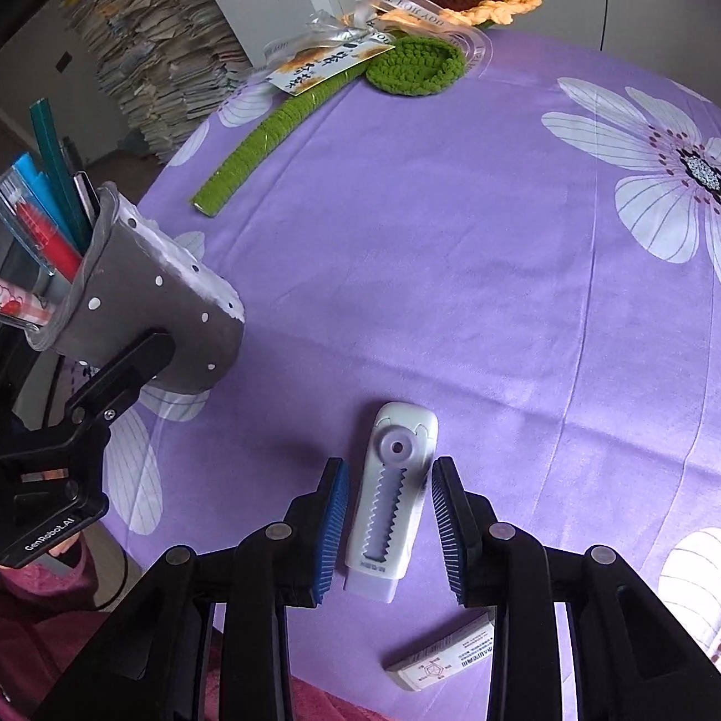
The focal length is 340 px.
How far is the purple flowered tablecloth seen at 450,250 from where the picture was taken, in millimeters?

About 154 mm.

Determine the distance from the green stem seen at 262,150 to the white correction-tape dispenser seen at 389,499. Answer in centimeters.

About 23.7 cm.

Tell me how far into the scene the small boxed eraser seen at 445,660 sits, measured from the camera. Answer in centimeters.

About 10.2 cm.

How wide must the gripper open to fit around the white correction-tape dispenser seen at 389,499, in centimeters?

About 2.4 cm.

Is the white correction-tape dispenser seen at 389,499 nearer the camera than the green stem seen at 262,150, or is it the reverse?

The white correction-tape dispenser.

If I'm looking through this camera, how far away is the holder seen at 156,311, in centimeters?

About 10.8 cm.

